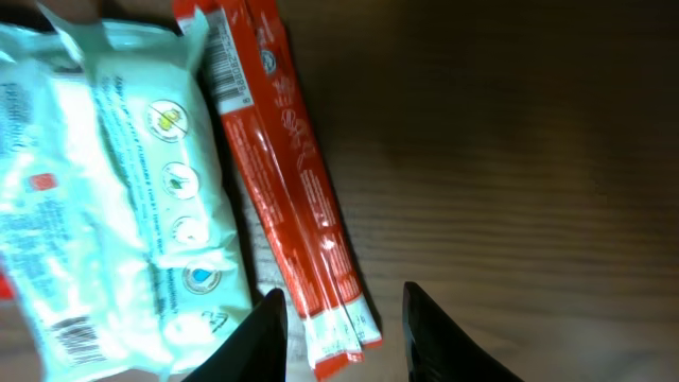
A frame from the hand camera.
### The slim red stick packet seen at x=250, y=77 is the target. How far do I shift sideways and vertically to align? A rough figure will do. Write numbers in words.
three centimetres to the left, six centimetres up

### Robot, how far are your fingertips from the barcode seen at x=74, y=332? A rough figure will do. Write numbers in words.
nine centimetres

